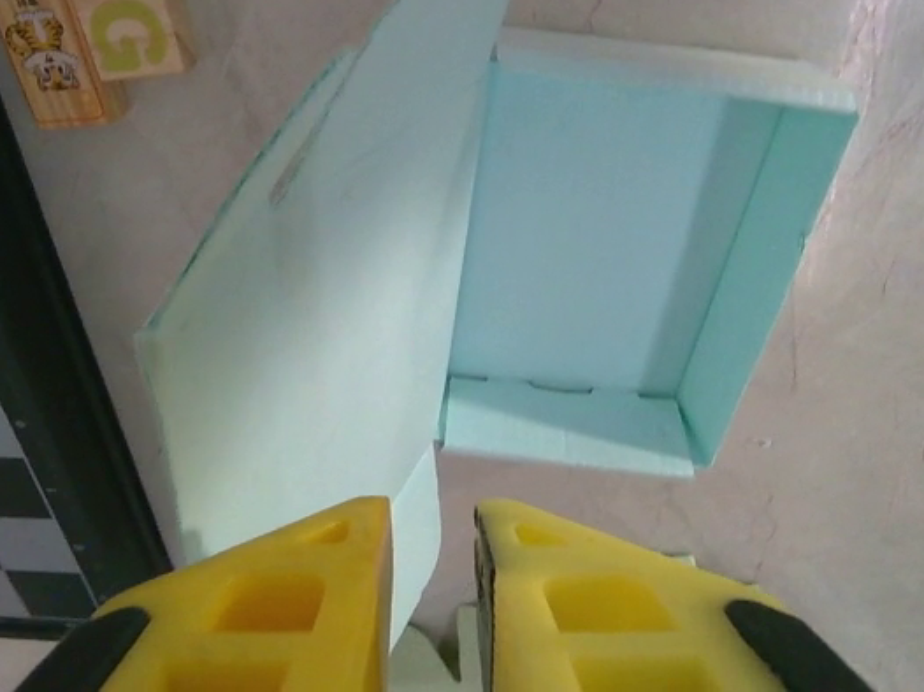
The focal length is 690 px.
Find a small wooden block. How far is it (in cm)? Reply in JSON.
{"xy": [134, 20], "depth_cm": 21.7}
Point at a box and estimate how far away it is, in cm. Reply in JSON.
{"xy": [566, 301], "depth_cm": 27.5}
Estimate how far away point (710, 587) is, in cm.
6.6
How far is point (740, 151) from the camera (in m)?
0.237
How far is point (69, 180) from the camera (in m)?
0.266
